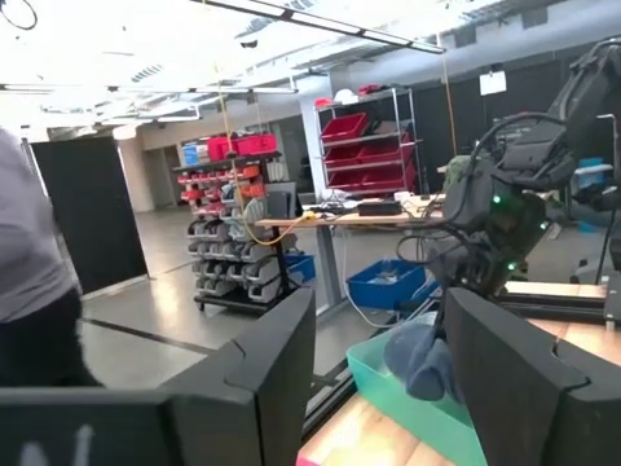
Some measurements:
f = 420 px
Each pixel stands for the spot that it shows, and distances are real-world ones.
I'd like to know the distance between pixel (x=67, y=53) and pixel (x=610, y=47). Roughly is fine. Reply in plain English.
The 3D distance between pixel (x=67, y=53) and pixel (x=610, y=47) comes to 18 feet.
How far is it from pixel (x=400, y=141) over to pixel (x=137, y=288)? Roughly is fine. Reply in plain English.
The segment joining pixel (x=400, y=141) and pixel (x=137, y=288) has a length of 12 feet.
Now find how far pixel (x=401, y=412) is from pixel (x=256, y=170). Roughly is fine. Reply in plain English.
Taking depth into account, pixel (x=256, y=170) and pixel (x=401, y=412) are 10 feet apart.
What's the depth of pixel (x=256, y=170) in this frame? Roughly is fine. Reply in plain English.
The camera sees pixel (x=256, y=170) at a depth of 11 feet.
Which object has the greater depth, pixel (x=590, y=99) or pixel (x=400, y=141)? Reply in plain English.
Checking pixel (x=590, y=99) against pixel (x=400, y=141), the farther from the camera turns out to be pixel (x=400, y=141).
